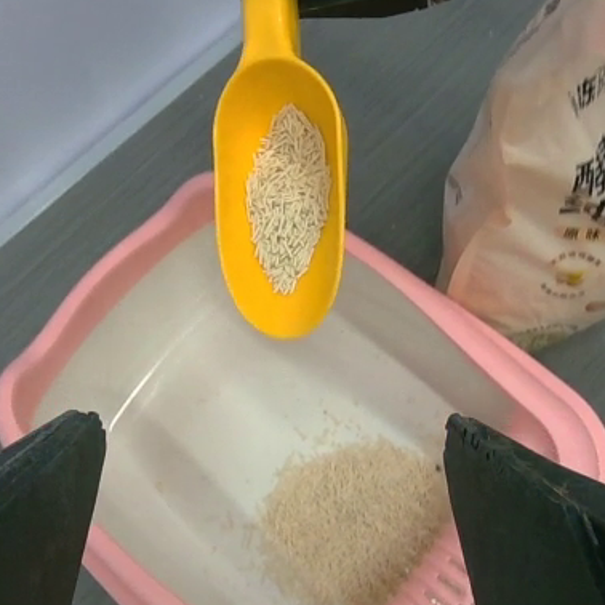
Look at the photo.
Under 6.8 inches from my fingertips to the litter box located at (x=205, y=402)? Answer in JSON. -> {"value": false}
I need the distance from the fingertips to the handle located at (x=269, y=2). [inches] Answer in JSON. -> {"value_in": 8.3}
